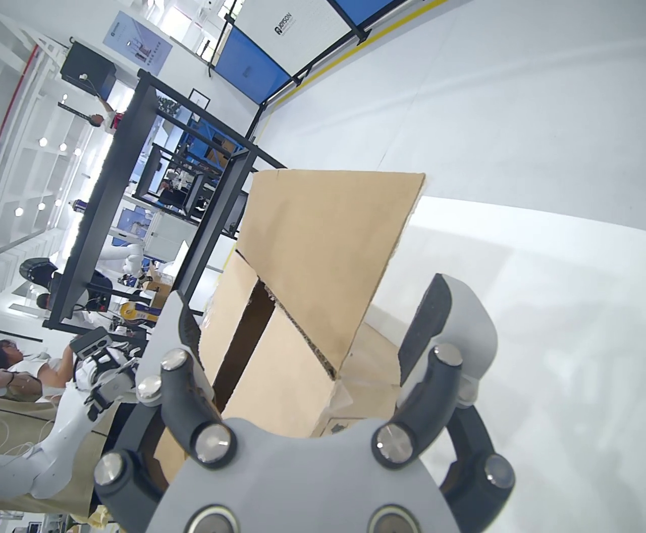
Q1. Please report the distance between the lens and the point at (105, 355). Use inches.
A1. 19.6in

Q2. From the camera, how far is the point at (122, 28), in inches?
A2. 93.4in

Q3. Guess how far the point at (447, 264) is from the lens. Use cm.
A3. 28.2cm

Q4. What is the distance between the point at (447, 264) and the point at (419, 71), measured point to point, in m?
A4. 1.794m

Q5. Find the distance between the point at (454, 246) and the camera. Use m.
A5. 0.281m

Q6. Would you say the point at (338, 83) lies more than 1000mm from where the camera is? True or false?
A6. True

